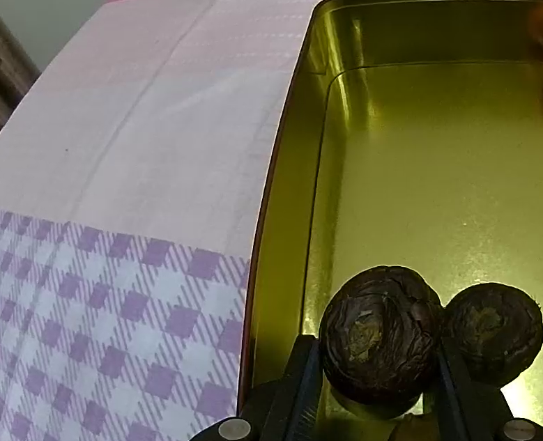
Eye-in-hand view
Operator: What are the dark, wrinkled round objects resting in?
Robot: A shiny gold-coloured tray
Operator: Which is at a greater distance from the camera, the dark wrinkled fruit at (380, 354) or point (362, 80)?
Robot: point (362, 80)
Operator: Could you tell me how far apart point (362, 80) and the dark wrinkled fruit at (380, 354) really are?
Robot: about 15.2 cm
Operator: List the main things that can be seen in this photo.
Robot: Two dark wrinkled round objects, a gold tray, a checked cloth, gripper fingers
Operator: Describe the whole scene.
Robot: A shiny, gold-coloured tray sits on a surface covered with a pale cloth that has a purple and white checked section. Two dark, wrinkled round objects lie in the tray, and the black tips of a gripper reach in from the bottom edge.
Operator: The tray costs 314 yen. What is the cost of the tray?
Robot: 314 yen
